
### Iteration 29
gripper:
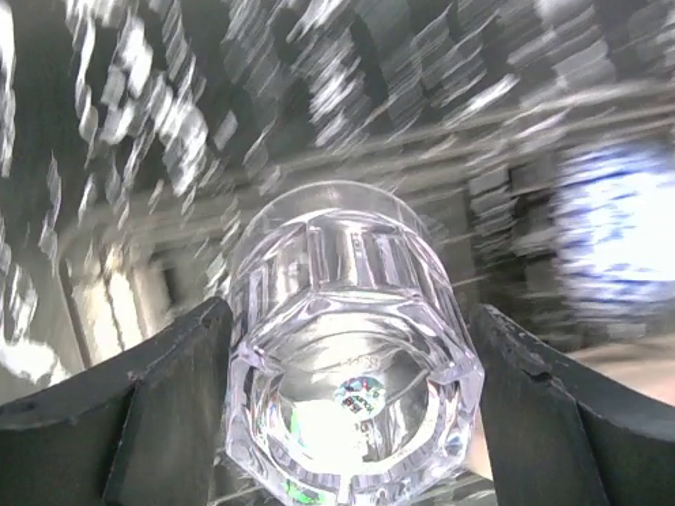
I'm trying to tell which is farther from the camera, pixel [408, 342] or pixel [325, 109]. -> pixel [325, 109]

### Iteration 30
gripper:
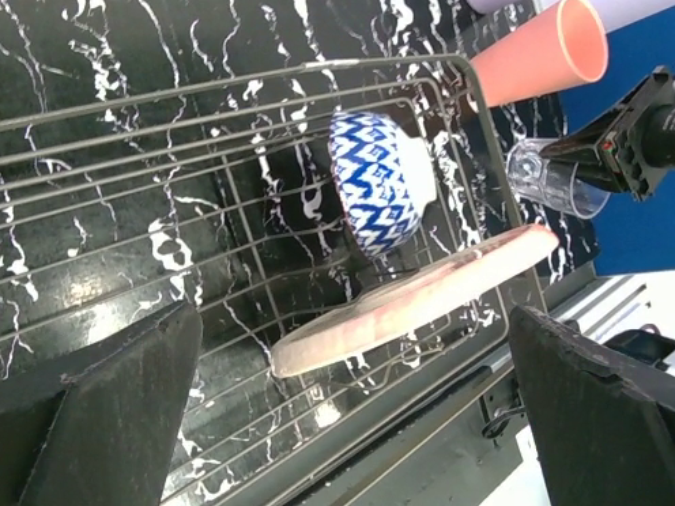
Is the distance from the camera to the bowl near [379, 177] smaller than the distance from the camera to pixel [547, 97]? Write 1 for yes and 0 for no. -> 1
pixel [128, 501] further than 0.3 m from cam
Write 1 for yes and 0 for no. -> 0
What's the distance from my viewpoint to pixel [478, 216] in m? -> 0.581 m
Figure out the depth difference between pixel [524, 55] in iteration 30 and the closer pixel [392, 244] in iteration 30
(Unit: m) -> 0.129 m
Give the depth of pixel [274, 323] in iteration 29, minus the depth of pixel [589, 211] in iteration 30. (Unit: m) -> -0.405 m

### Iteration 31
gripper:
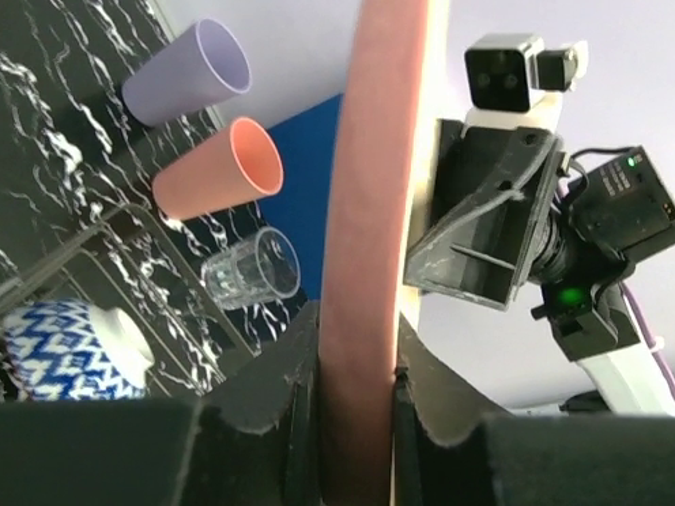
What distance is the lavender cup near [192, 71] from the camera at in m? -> 0.552 m

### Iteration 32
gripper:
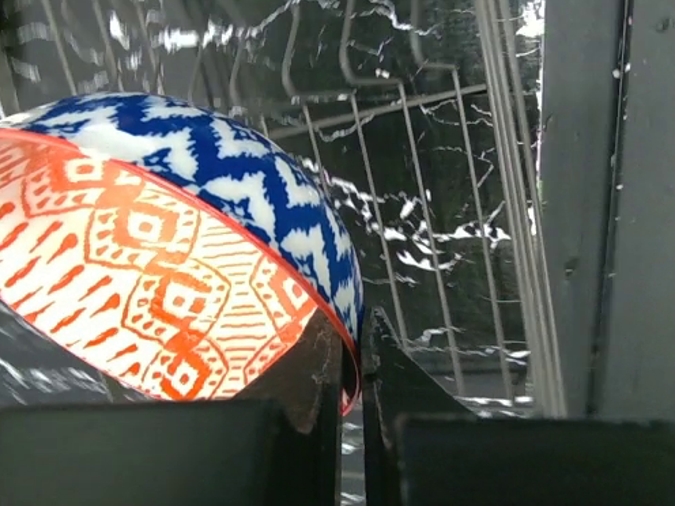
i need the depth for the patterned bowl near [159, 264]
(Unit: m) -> 0.172 m
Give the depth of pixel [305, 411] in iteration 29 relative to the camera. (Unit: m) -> 0.134 m
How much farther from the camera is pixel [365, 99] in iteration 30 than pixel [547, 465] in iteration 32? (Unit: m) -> 0.467 m
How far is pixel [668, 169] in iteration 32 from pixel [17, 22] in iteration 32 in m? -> 0.463 m
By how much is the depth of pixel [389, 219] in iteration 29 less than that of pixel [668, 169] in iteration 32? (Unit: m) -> 0.098 m
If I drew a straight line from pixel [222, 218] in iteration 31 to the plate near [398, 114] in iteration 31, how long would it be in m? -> 0.629 m
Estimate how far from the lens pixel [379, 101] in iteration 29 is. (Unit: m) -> 0.341 m
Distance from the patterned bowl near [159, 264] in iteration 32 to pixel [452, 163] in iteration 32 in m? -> 0.196 m
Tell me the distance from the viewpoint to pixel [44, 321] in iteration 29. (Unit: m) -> 0.319 m
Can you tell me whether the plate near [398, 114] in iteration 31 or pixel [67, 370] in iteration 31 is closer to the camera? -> the plate near [398, 114] in iteration 31
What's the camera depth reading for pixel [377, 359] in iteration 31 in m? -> 0.096 m
